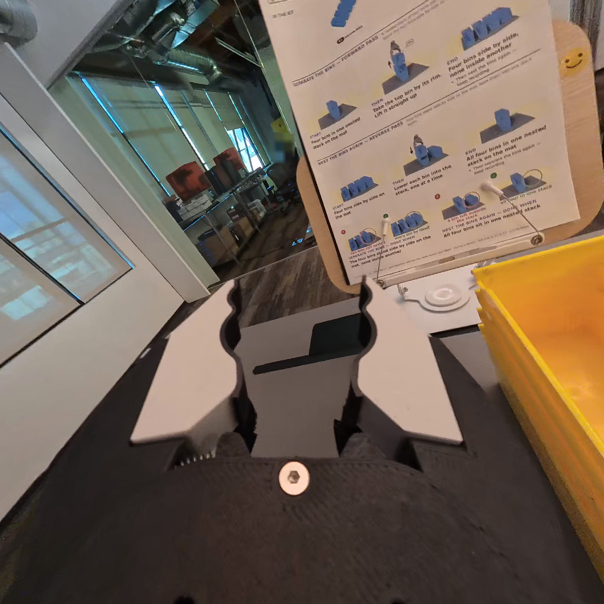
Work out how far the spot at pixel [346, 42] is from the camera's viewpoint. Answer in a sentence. The distance between the lens and the spot at pixel [346, 42] is 0.316 m.
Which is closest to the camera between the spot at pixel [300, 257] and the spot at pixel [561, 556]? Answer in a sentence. In the comparison between the spot at pixel [300, 257] and the spot at pixel [561, 556], the closer to the camera is the spot at pixel [561, 556].
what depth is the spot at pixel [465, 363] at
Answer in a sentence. From where the picture was taken, the spot at pixel [465, 363] is about 0.375 m away.
